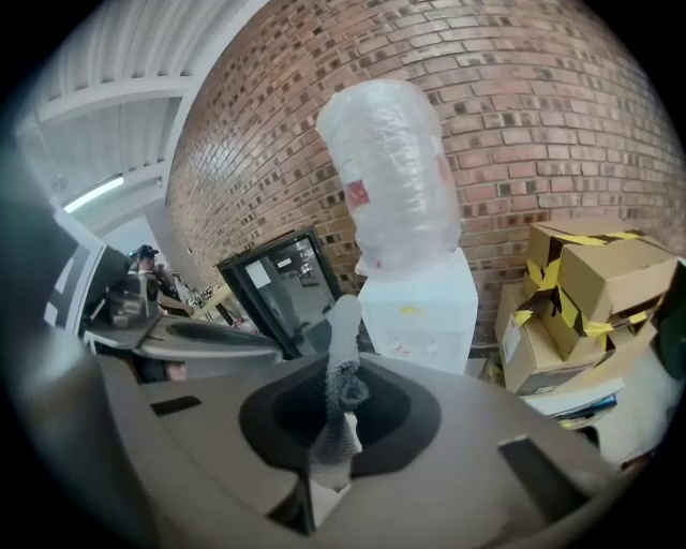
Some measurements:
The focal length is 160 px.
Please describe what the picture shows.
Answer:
The picture shows a wide-angle indoor view of a brick wall with a large plastic-wrapped bundle resting on a white box-like unit, cardboard boxes to the right, a black-framed panel to the left, and part of a grey device in the foreground.
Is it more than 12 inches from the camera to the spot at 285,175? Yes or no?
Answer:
yes
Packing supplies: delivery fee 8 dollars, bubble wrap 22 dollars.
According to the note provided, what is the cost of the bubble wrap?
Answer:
22 dollars
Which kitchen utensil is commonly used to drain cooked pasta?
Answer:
A colander
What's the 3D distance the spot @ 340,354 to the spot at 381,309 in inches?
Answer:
12.7 inches
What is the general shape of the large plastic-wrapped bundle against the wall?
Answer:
Roughly cylindrical
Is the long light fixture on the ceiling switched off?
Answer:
No, the ceiling light is switched on.
